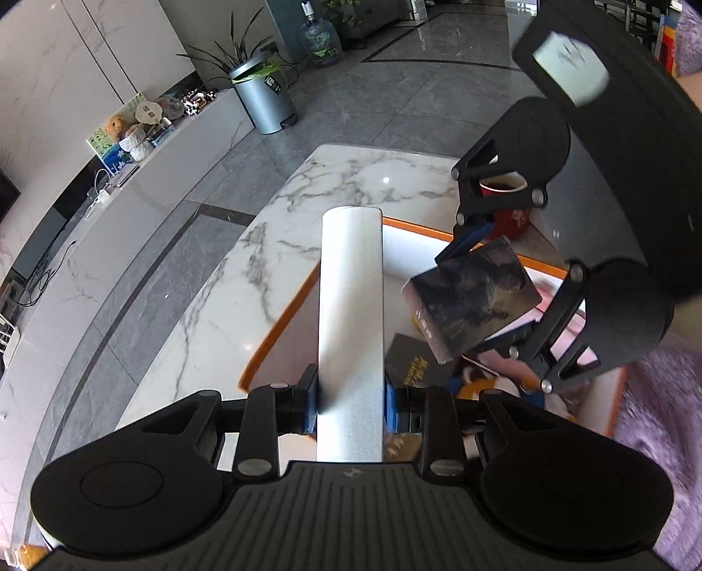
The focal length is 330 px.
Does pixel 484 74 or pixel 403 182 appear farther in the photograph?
pixel 484 74

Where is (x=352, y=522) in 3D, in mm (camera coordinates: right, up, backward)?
(0, -39, -46)

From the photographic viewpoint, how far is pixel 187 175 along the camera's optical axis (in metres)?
1.433

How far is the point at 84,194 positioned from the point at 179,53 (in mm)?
924

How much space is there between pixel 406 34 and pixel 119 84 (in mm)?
2356

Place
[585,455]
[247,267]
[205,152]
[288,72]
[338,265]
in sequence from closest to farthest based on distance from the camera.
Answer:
[585,455] < [338,265] < [247,267] < [205,152] < [288,72]

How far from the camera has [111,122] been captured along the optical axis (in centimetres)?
109.8

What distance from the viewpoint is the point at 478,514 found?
0.045 metres

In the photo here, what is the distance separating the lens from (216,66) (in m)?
1.401

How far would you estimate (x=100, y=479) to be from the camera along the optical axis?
44mm

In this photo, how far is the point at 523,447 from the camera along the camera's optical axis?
2.41 inches

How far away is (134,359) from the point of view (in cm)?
99.2

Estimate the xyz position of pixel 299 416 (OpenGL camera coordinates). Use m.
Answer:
(-0.018, -0.041, -0.103)

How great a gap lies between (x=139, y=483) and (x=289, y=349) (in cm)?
24.4

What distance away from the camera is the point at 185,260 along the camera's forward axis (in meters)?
1.188

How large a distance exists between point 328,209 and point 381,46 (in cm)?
246.1

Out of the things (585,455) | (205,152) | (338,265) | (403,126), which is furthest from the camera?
(205,152)

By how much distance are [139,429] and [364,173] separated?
1.723ft

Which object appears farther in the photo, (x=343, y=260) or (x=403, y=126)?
(x=403, y=126)

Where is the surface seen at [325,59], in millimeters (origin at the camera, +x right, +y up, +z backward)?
(-192, 1732, -1967)

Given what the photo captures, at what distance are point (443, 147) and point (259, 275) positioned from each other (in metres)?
1.015

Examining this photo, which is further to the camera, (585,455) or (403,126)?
(403,126)

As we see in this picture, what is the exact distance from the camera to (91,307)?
1.172 metres
